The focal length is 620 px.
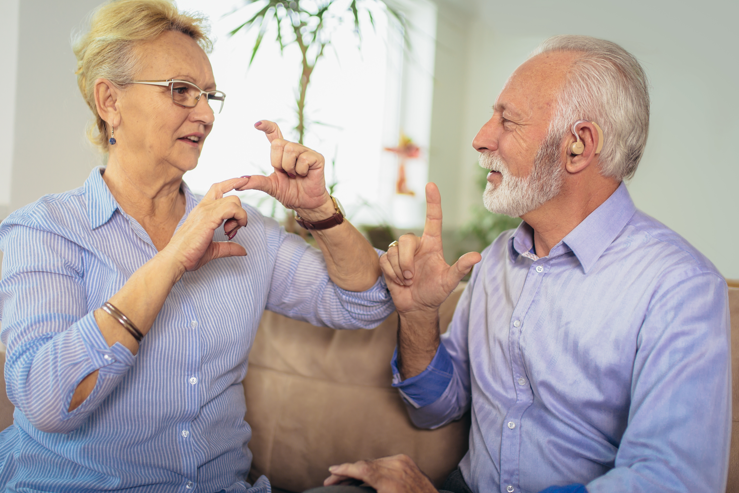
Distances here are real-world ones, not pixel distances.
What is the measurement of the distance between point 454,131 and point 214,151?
3.05m

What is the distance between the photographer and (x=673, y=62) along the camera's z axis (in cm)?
461

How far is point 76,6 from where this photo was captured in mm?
2240

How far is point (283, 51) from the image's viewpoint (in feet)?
10.1

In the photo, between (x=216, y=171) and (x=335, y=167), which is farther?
(x=335, y=167)

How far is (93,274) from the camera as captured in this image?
1.17 m

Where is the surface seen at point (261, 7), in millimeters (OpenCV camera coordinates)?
(-495, -1096, 2812)

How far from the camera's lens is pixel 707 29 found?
4.47m

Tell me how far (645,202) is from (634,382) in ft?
13.8

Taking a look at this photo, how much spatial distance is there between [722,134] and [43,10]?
14.2 ft

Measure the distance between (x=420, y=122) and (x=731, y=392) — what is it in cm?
464

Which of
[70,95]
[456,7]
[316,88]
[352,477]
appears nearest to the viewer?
[352,477]

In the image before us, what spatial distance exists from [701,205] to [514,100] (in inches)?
153

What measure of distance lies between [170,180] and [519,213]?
760mm

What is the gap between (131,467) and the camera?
1.16 m

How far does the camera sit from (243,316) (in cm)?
132

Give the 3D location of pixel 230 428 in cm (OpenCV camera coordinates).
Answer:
(-30, 39, 132)

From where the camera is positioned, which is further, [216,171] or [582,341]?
[216,171]

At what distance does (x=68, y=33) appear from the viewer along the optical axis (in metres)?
2.22

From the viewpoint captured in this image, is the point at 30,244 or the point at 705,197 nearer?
the point at 30,244

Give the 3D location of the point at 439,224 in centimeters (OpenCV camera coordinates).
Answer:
(15, -5, 128)

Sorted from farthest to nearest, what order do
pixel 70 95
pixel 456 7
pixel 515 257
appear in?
1. pixel 456 7
2. pixel 70 95
3. pixel 515 257

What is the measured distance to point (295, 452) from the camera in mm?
1601
